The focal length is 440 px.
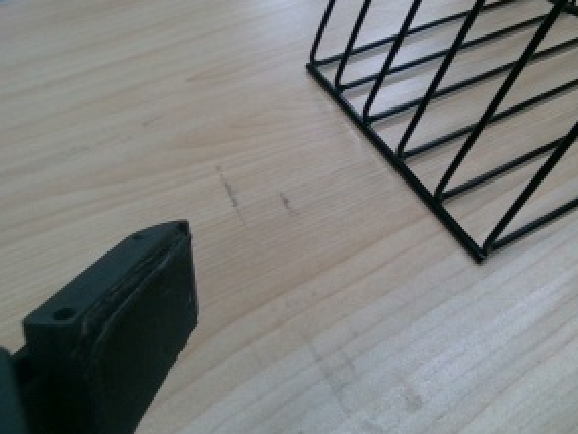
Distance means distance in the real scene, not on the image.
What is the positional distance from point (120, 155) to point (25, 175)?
0.05 meters

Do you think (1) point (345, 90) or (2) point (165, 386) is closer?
(2) point (165, 386)

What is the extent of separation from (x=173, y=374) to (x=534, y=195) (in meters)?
0.17

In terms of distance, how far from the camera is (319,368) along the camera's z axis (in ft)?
0.52

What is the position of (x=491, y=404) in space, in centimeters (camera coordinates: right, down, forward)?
(6.8, 6.3, 14.1)

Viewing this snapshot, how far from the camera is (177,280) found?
0.09 metres

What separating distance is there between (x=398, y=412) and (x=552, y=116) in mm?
177

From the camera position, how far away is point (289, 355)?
16.1 cm

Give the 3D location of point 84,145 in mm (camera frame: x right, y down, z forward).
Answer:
(-107, -38, 247)

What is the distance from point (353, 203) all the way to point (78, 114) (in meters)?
0.17

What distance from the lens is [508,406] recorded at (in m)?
0.14

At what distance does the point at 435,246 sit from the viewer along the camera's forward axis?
0.18m

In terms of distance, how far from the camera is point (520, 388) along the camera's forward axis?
142 mm

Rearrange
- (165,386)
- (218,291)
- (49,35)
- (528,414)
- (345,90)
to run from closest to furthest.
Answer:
(528,414), (165,386), (218,291), (345,90), (49,35)

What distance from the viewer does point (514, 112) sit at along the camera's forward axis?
0.742 feet

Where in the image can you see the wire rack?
(540, 100)

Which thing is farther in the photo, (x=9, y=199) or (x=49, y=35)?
(x=49, y=35)

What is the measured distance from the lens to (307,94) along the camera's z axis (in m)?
0.25
